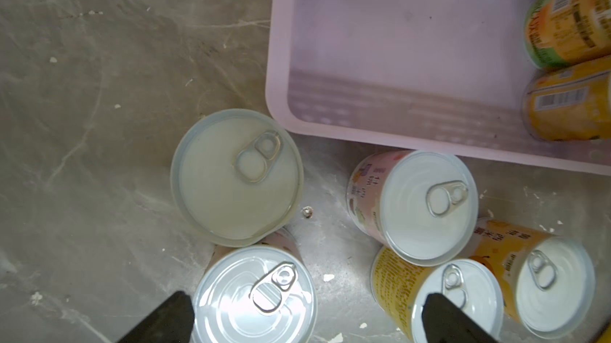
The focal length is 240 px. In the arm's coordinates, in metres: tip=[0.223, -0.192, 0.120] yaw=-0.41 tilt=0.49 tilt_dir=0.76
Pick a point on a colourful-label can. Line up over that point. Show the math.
Colourful-label can: at (586, 19)
Where the gripper would land: (285, 253)
Gap right in the image ≈ 0.254 m
Gap up in the image ≈ 0.161 m
Image right, in the arm's axes = (cos(yaw), sin(yaw)) = (cos(-0.41), sin(-0.41)) = (0.917, -0.399)
Image up, in the arm's axes = (-sin(yaw), cos(yaw)) = (0.399, 0.917)
Move = gap right × image right + gap up × image up = 0.254 × (0.917, -0.399) + 0.161 × (0.399, 0.917) = (0.297, 0.046) m
Target = tip + move = (0.223, -0.192) + (0.297, 0.046) = (0.520, -0.146) m
Distance to move = √(0.297² + 0.046²) = 0.301 m
Lined up already (within 0.02 m)? 0.301 ≥ 0.02, so no
